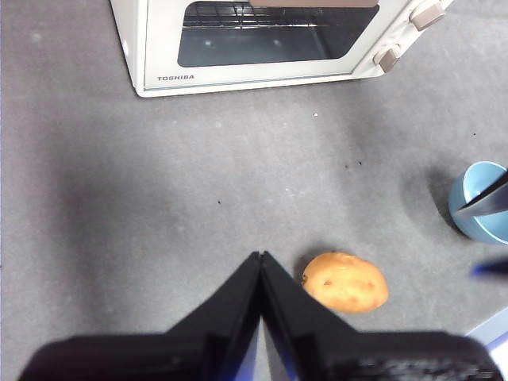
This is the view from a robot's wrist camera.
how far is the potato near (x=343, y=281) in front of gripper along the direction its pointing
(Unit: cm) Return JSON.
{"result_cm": 22.0}
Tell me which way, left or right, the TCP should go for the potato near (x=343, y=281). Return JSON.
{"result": "right"}
